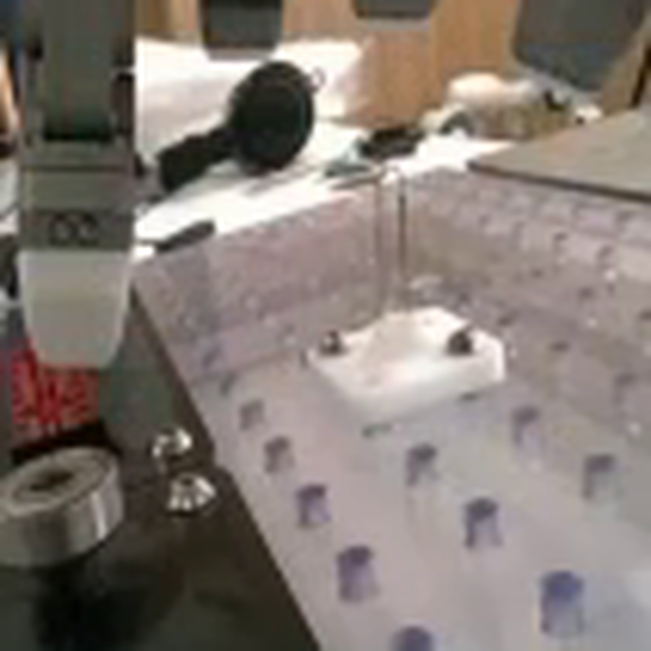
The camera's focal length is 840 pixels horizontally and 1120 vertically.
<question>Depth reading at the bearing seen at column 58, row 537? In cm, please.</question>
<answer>Around 13.2 centimetres.</answer>
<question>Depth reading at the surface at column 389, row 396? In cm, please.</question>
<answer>Around 20.0 centimetres.</answer>
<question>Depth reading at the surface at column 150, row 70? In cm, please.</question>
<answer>Around 105.2 centimetres.</answer>
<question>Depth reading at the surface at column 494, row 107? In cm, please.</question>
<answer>Around 264.2 centimetres.</answer>
